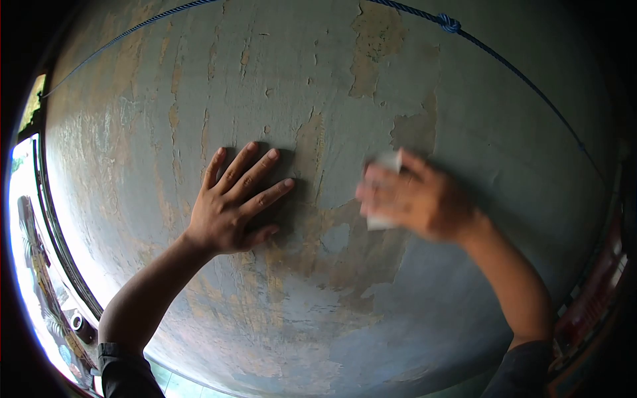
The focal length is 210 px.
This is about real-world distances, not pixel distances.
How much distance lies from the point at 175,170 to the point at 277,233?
190mm

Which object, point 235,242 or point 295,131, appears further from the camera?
point 235,242

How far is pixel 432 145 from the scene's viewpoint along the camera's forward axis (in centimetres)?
23.8

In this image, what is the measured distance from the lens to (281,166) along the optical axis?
255 millimetres

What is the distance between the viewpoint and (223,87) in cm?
20.6

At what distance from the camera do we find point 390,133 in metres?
0.235

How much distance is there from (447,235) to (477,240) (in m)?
0.050

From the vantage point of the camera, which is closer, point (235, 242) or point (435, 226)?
point (435, 226)

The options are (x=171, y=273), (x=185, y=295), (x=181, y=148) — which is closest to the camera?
(x=171, y=273)

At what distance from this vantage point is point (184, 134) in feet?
0.753

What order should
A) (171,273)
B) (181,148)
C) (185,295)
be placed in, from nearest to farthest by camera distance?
1. (171,273)
2. (181,148)
3. (185,295)

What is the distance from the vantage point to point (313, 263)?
0.317m

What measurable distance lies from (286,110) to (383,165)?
0.456 feet

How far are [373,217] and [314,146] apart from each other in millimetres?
118

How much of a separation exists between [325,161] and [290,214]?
88mm

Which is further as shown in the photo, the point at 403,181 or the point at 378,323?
the point at 378,323

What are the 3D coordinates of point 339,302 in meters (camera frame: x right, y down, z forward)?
(0.032, 0.183, 0.359)

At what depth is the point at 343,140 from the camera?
24.1 cm

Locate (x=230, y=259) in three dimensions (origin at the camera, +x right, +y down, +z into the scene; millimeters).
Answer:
(-157, 90, 316)

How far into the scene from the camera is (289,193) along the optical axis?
271 millimetres

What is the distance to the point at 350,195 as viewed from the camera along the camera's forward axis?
269mm

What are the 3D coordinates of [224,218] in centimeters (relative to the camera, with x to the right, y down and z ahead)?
(-12.7, 1.5, 24.4)

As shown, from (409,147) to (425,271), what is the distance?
0.227m
